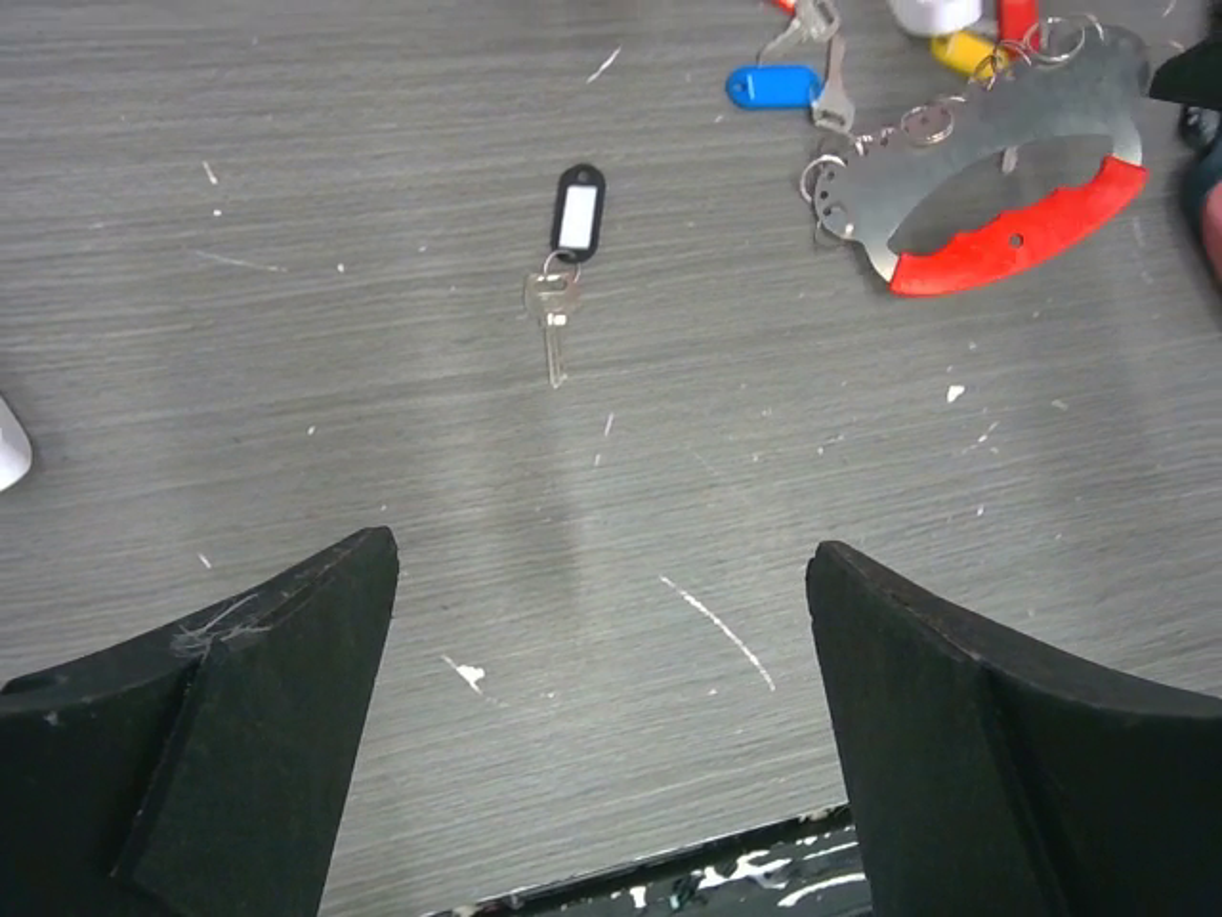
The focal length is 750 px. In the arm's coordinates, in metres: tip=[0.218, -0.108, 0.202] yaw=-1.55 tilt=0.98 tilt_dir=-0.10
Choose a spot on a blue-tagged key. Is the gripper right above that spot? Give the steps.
Blue-tagged key: pixel (760, 85)
Spot straight below the gripper: (522, 534)
Offset right in the image ≈ 0.111 m
Offset up in the image ≈ 0.223 m
Image right, in the arm's axes = (cos(yaw), sin(yaw)) = (cos(-1.55), sin(-1.55)) = (0.021, -1.000)
Image up, in the arm's axes = (-sin(yaw), cos(yaw)) = (1.000, 0.021)
Move = offset right × image right + offset up × image up = 0.111 × (0.021, -1.000) + 0.223 × (1.000, 0.021) = (0.225, -0.106) m
New position = tip + move = (0.218, -0.108) + (0.225, -0.106) = (0.443, -0.214) m
Length of the move = √(0.225² + (-0.106)²) = 0.249 m
Lined up (within 0.02 m)? 0.249 ≥ 0.02, so no
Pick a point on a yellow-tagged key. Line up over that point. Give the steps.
Yellow-tagged key: pixel (965, 52)
Spot straight below the gripper: (522, 534)
Offset right in the image ≈ 0.225 m
Offset up in the image ≈ 0.256 m
Image right, in the arm's axes = (cos(yaw), sin(yaw)) = (cos(-1.55), sin(-1.55)) = (0.021, -1.000)
Image up, in the arm's axes = (-sin(yaw), cos(yaw)) = (1.000, 0.021)
Move = offset right × image right + offset up × image up = 0.225 × (0.021, -1.000) + 0.256 × (1.000, 0.021) = (0.261, -0.220) m
New position = tip + move = (0.218, -0.108) + (0.261, -0.220) = (0.479, -0.328) m
Length of the move = √(0.261² + (-0.220)²) = 0.341 m
Lined up to begin with (within 0.02 m)? 0.341 ≥ 0.02, so no
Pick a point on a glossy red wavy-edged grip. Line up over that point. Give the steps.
Glossy red wavy-edged grip: pixel (1020, 239)
Spot straight below the gripper: (522, 534)
Offset right in the image ≈ 0.228 m
Offset up in the image ≈ 0.142 m
Image right, in the arm's axes = (cos(yaw), sin(yaw)) = (cos(-1.55), sin(-1.55)) = (0.021, -1.000)
Image up, in the arm's axes = (-sin(yaw), cos(yaw)) = (1.000, 0.021)
Move = offset right × image right + offset up × image up = 0.228 × (0.021, -1.000) + 0.142 × (1.000, 0.021) = (0.147, -0.225) m
New position = tip + move = (0.218, -0.108) + (0.147, -0.225) = (0.365, -0.333) m
Length of the move = √(0.147² + (-0.225)²) = 0.269 m
Lined up to begin with (within 0.02 m)? 0.269 ≥ 0.02, so no
